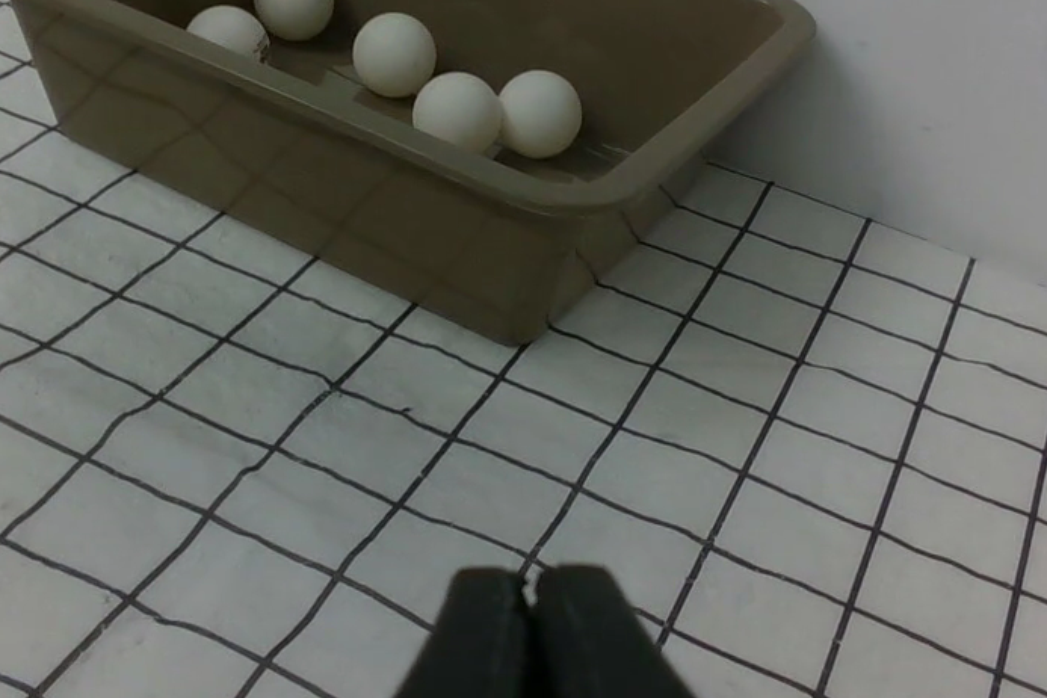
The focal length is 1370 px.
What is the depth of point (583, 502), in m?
0.461
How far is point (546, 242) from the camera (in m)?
0.473
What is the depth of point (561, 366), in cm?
52.0
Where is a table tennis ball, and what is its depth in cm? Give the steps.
Position in the image: (393, 53)
Endpoints: (394, 12), (394, 97)
Apparent size = 97 − 12 = 85 px
Physical size ≈ 3.9 cm
Distance = focal length × physical size / apparent size = 1370 × 3.9 / 85 = 62.9 cm
